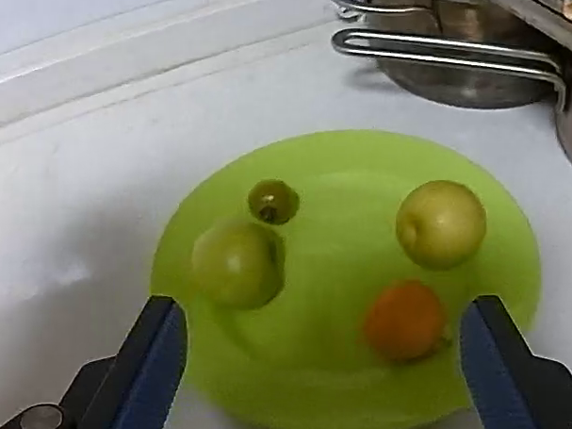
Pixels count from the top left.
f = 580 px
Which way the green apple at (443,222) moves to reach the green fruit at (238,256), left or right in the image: left.
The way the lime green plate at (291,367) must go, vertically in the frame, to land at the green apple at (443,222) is up.
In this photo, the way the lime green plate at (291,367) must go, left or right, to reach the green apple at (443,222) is right.
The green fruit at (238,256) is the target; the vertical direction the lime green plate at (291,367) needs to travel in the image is up.
